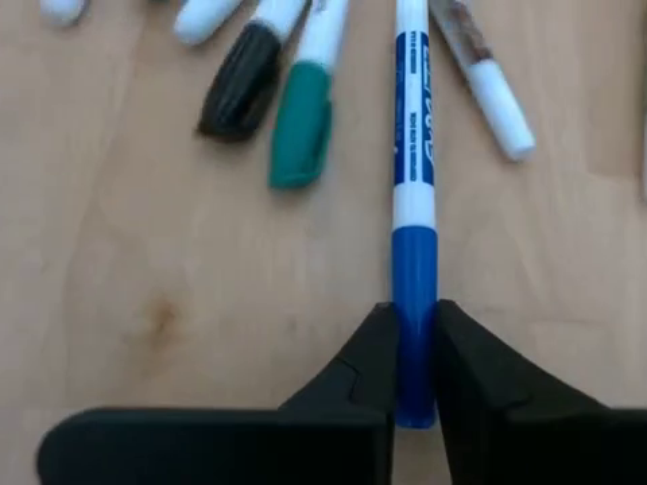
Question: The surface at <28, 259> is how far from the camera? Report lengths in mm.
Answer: 120mm

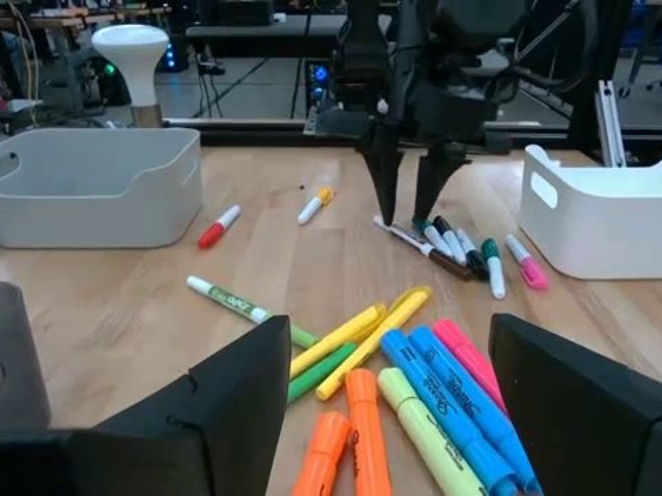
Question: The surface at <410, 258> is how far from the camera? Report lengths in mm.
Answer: 424mm

